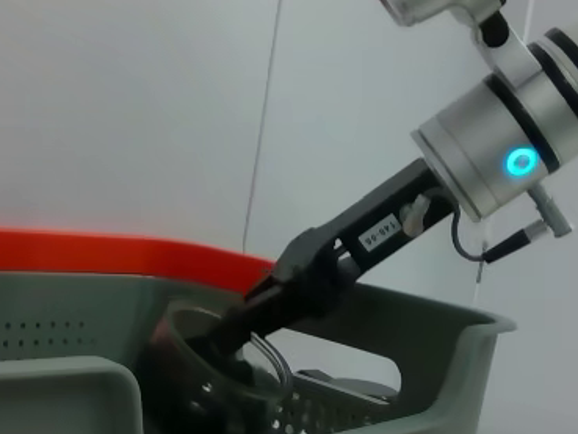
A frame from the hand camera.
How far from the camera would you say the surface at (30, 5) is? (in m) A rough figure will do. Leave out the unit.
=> 0.52
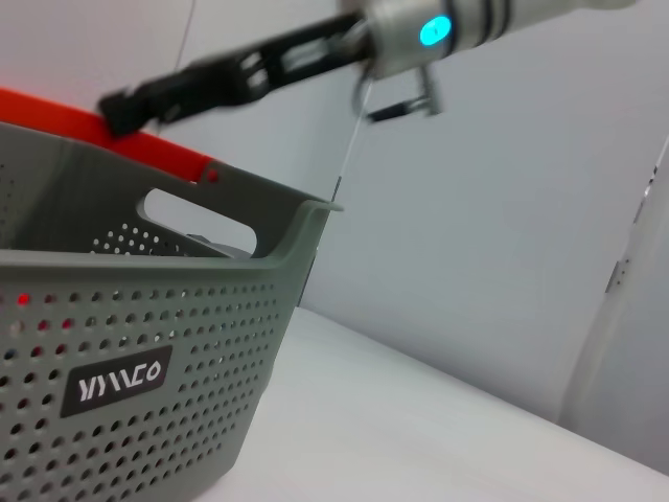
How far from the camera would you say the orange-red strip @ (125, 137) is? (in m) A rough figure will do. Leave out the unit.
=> 0.51
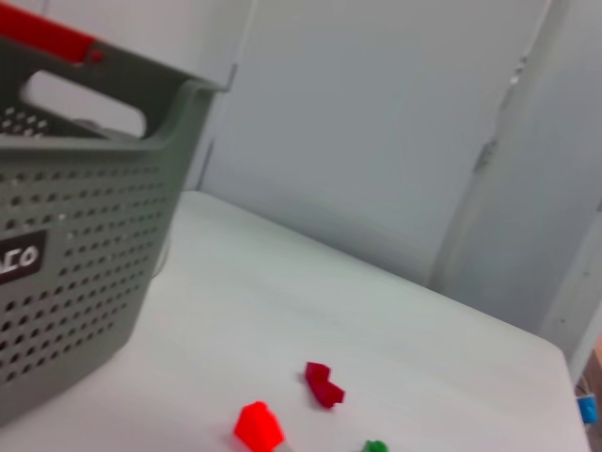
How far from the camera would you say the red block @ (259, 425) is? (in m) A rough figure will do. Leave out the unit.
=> 0.35
